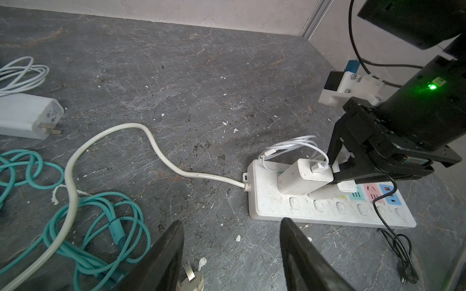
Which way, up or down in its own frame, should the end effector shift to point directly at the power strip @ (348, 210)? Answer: down
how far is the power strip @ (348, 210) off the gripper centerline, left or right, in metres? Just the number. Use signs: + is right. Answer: 0.183
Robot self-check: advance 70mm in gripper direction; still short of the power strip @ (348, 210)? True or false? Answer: true
